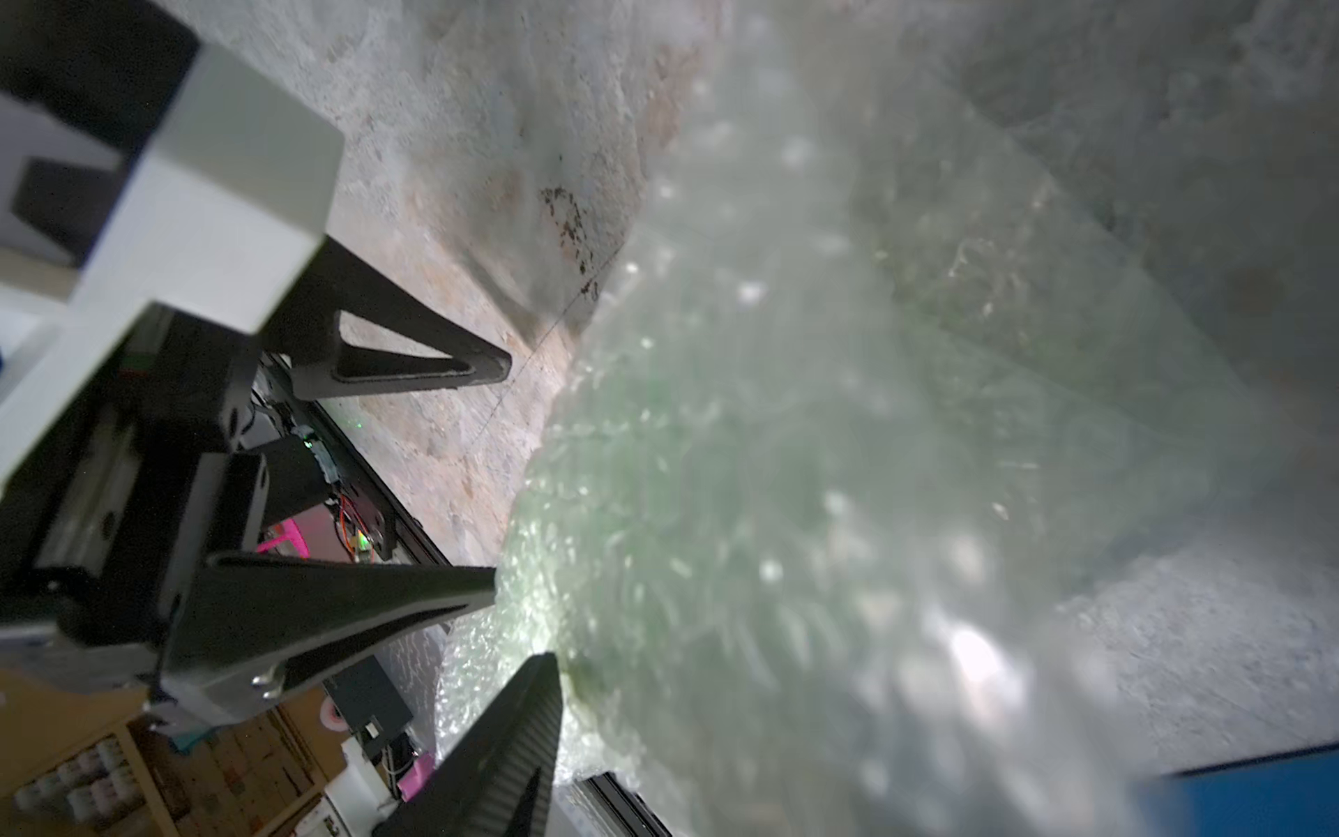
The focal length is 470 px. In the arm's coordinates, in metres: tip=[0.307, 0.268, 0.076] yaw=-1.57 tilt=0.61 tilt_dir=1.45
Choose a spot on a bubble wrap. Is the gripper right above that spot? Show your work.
Bubble wrap: at (825, 675)
Spot straight below the gripper: (814, 508)
Error right in the image ≈ 0.021 m
Error up in the image ≈ -0.008 m
Image right, in the arm's axes = (cos(yaw), sin(yaw)) = (cos(-1.57), sin(-1.57)) = (0.001, -1.000)
Image up, in the arm's axes = (-sin(yaw), cos(yaw)) = (1.000, 0.001)
Move = error right * image right + error up * image up = 0.021 * (0.001, -1.000) + (-0.008) * (1.000, 0.001) = (-0.008, -0.021) m
Goal = tip + move = (0.307, 0.268) + (-0.008, -0.021) = (0.299, 0.247) m
Distance to move = sqrt((-0.008)^2 + (-0.021)^2) = 0.022 m
Lined up (within 0.02 m)? 0.022 >= 0.02, so no
